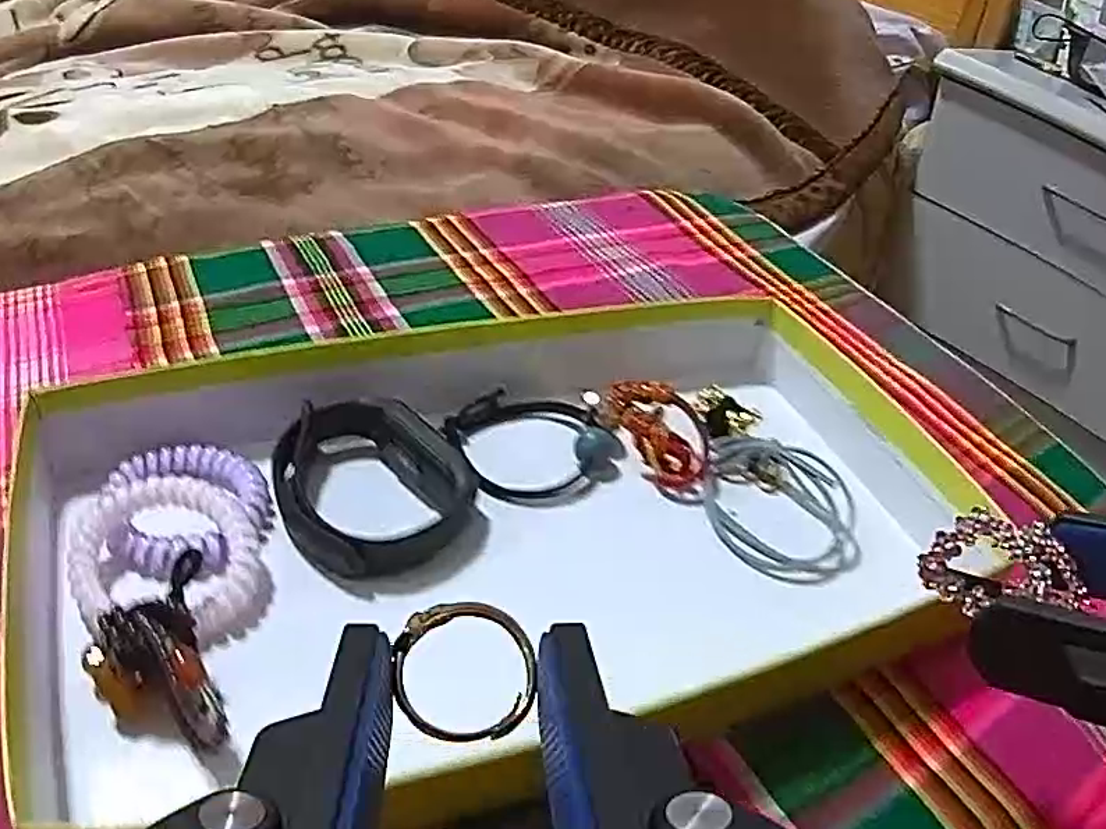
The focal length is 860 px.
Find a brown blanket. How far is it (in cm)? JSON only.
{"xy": [127, 84], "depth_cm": 74.4}
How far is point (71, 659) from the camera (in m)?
0.206
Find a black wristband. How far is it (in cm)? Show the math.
Location: (436, 474)
Edge pixels: (276, 496), (477, 481)
Size in the image = sqrt((477 - 276)^2 + (496 - 481)^2) = 202 px
Physical size: about 5.9 cm
Distance = focal length * physical size / size in the image = 860 * 5.9 / 202 = 25.1 cm
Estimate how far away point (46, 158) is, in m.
0.592
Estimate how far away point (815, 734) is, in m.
0.207
